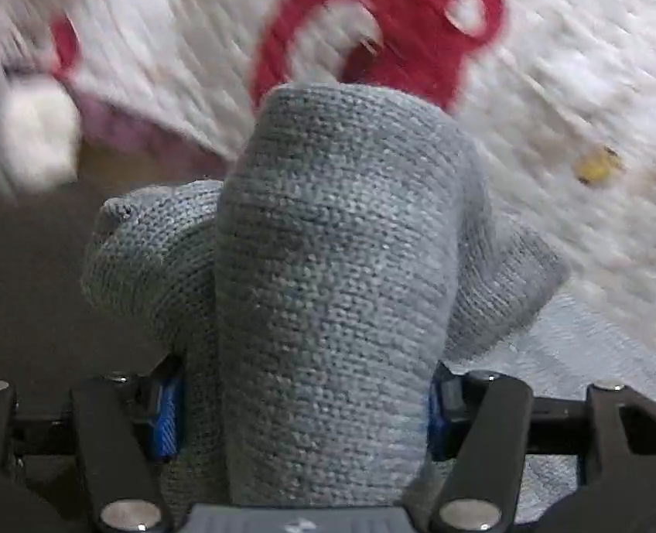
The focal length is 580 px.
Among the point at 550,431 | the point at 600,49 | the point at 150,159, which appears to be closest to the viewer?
the point at 550,431

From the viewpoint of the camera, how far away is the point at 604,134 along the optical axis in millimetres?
486

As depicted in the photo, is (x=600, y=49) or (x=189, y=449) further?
(x=600, y=49)

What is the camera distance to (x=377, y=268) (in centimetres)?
10.5

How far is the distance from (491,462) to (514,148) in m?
0.48

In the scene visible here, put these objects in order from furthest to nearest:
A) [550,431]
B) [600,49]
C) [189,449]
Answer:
[600,49] > [189,449] > [550,431]

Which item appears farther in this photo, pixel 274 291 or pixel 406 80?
pixel 406 80

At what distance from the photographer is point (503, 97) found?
0.49 metres

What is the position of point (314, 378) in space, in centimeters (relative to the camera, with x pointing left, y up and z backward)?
(0.2, -2.0, -10.2)

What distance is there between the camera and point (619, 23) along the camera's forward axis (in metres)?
0.46

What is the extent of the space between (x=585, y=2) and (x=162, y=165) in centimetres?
45.9

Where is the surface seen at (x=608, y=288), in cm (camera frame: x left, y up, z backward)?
(-28.7, -2.6, -54.2)

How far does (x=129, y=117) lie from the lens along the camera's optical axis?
0.56 metres

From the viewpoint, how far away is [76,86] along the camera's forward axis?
0.50m

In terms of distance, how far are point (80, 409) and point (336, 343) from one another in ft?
0.15

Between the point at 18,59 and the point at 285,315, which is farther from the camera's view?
the point at 18,59

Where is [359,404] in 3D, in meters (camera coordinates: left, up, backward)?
(-0.006, -0.025, -0.103)

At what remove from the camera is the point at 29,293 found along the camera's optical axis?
1.144 feet

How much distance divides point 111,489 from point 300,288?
0.163ft

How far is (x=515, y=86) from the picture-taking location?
19.09 inches

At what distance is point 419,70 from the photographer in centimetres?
49.8

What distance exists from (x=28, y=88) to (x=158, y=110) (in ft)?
0.46
